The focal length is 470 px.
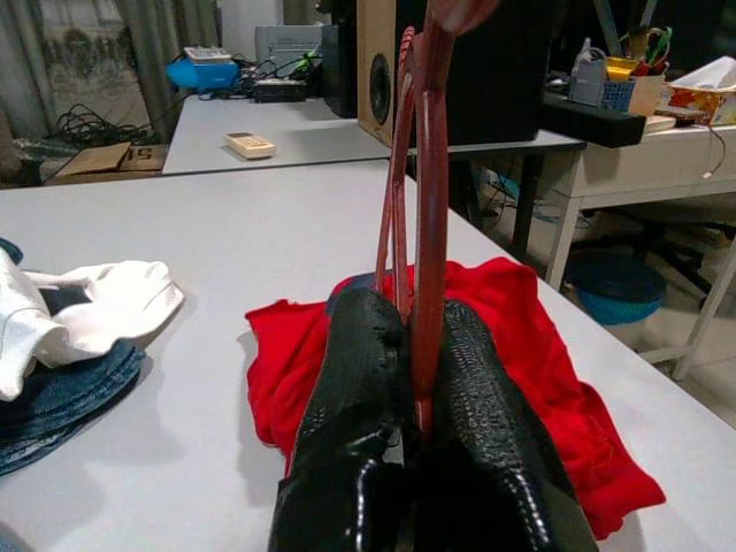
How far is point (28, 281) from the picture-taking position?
0.224m

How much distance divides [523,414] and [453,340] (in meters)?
0.015

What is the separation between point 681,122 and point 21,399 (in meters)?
1.096

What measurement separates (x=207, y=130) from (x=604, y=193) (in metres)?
0.779

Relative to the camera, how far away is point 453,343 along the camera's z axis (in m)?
0.070

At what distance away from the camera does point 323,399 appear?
0.206ft

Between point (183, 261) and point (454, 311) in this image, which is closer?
point (454, 311)

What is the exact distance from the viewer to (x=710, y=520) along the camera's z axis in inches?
8.33

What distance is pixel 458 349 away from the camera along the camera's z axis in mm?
69

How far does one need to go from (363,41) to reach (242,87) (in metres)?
0.526

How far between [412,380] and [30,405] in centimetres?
25.3

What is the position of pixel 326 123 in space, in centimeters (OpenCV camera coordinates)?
(-8.3, -30.5, 95.4)

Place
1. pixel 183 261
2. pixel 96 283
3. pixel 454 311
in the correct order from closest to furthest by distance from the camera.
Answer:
1. pixel 454 311
2. pixel 96 283
3. pixel 183 261

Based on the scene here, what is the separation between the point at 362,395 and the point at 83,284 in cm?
36.0

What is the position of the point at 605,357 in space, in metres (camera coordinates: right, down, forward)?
(0.164, 0.058, 0.318)

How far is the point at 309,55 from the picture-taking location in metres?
1.293

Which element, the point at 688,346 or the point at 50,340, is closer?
the point at 50,340

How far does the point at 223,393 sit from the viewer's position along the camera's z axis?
10.86 inches

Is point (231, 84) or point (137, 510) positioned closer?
point (137, 510)

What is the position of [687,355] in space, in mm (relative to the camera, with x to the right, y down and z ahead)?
(867, 226, 1252)

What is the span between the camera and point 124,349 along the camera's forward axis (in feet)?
0.913

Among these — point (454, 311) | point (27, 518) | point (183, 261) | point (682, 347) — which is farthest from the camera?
point (682, 347)

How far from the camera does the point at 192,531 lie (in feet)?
0.656
